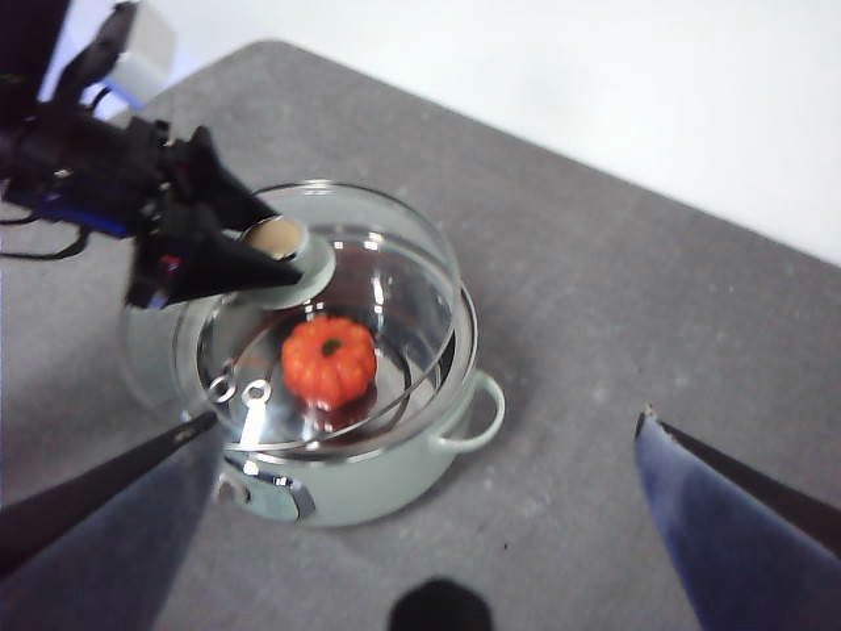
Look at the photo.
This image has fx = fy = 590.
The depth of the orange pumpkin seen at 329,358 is 486 millimetres.
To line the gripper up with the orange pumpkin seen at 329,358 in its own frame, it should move 83 millimetres left and 138 millimetres down.
